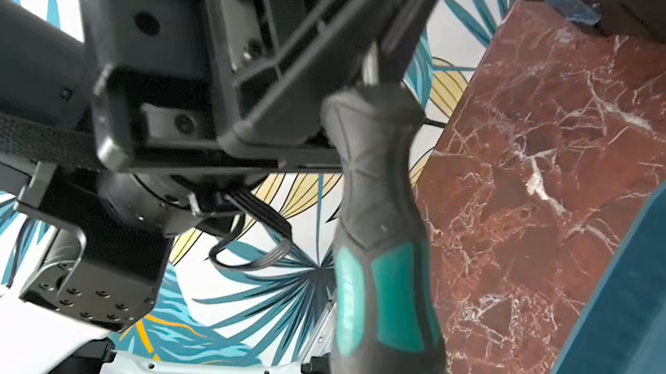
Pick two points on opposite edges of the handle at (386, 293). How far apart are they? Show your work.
Real size ≈ 2.3 cm
Edge pixels: (335, 295), (431, 292)
Size in the image = √((431 − 335)² + (295 − 292)²) = 96 px
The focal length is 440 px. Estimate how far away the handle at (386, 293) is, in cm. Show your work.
Distance = focal length × real size ÷ size in the image = 440 × 2.3 ÷ 96 = 10.5 cm
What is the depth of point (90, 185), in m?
0.211
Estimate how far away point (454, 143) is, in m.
0.648
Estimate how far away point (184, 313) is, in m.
0.722
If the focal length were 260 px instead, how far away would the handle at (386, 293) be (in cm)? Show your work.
Distance = focal length × real size ÷ size in the image = 260 × 2.3 ÷ 96 = 6.2 cm
